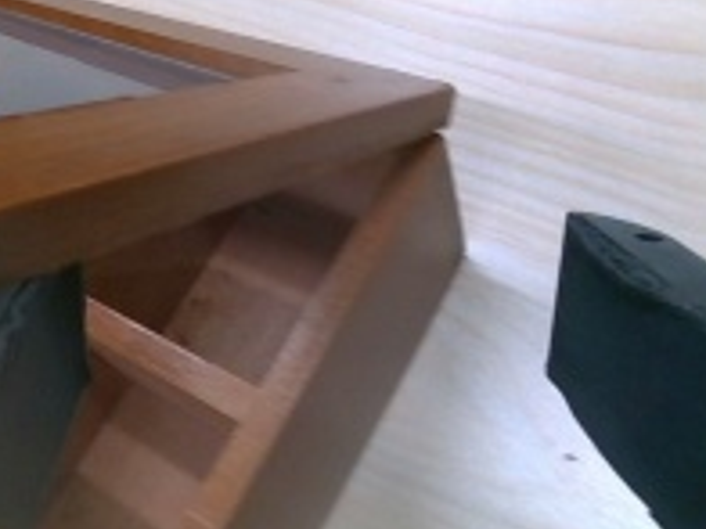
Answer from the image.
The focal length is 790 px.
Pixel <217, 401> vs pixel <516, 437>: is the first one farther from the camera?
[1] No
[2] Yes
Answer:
1
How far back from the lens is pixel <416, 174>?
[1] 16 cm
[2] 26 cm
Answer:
1
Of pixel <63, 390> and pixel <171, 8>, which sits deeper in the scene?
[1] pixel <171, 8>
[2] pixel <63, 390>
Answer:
1
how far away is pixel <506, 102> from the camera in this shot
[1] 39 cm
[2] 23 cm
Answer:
2
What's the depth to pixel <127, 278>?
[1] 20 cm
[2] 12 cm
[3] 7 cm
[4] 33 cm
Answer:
1
